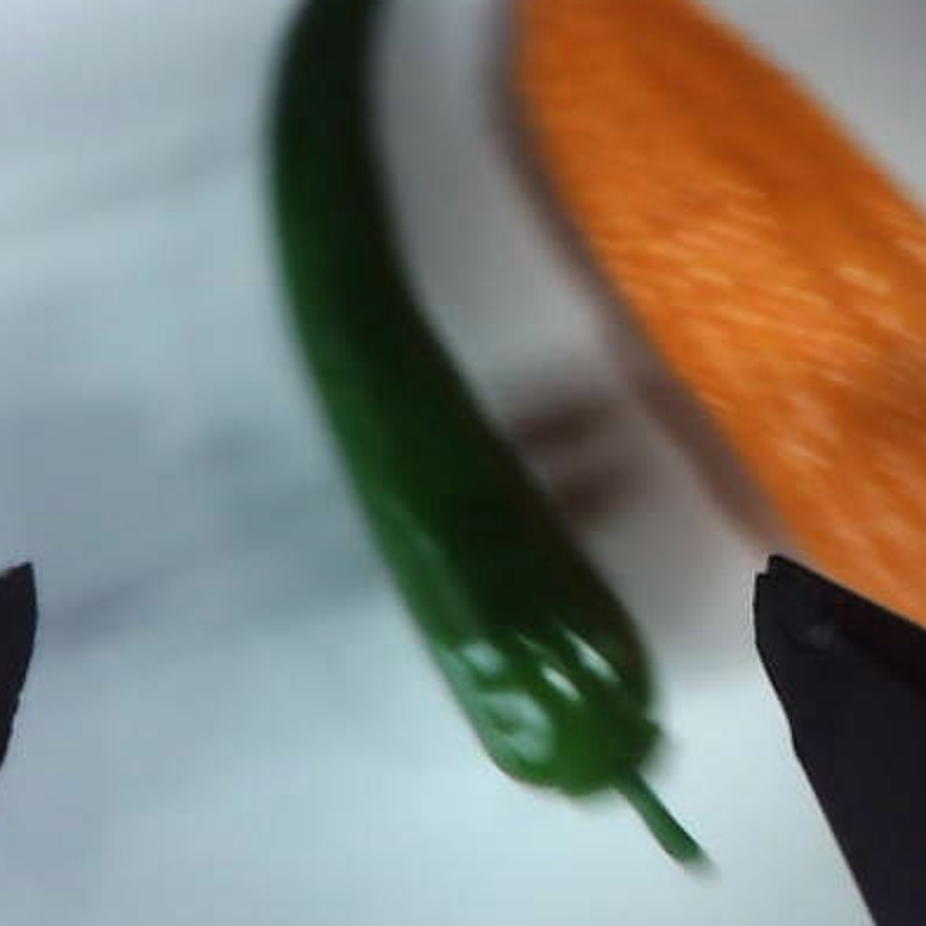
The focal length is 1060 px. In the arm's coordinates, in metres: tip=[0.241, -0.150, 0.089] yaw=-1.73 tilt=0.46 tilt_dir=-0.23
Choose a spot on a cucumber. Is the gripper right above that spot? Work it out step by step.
Cucumber: at (431, 428)
Going straight down, the gripper lands at: (395, 580)
Error right in the image ≈ 0.007 m
Error up in the image ≈ 0.022 m
Image right, in the arm's axes = (cos(yaw), sin(yaw)) = (cos(-1.73), sin(-1.73)) = (-0.159, -0.987)
Image up, in the arm's axes = (-sin(yaw), cos(yaw)) = (0.987, -0.159)
Move = error right · image right + error up · image up = 0.007 · (-0.159, -0.987) + 0.022 · (0.987, -0.159) = (0.021, -0.010) m
Target = tip + move = (0.241, -0.150) + (0.021, -0.010) = (0.262, -0.160) m
Length of the move = √(0.021² + (-0.010)²) = 0.023 m
Lined up (within 0.02 m)? 0.023 ≥ 0.02, so no
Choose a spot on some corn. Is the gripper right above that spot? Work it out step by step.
Corn: at (809, 356)
Going straight down, the gripper lands at: (395, 580)
Error right in the image ≈ 0.062 m
Error up in the image ≈ 0.032 m
Image right, in the arm's axes = (cos(yaw), sin(yaw)) = (cos(-1.73), sin(-1.73)) = (-0.159, -0.987)
Image up, in the arm's axes = (-sin(yaw), cos(yaw)) = (0.987, -0.159)
Move = error right · image right + error up · image up = 0.062 · (-0.159, -0.987) + 0.032 · (0.987, -0.159) = (0.022, -0.066) m
Target = tip + move = (0.241, -0.150) + (0.022, -0.066) = (0.263, -0.216) m
Length of the move = √(0.022² + (-0.066)²) = 0.070 m
Lined up (within 0.02 m)? 0.070 ≥ 0.02, so no
